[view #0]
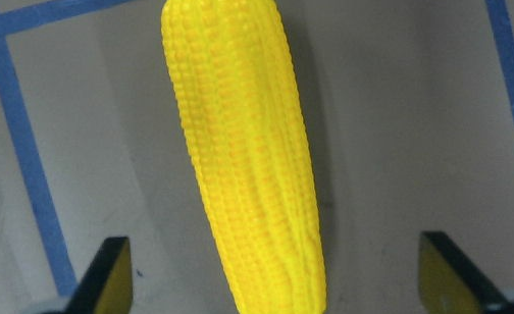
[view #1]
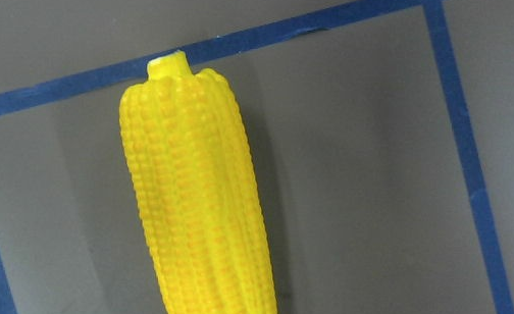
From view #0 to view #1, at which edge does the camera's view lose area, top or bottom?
bottom

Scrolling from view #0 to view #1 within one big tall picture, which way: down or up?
up

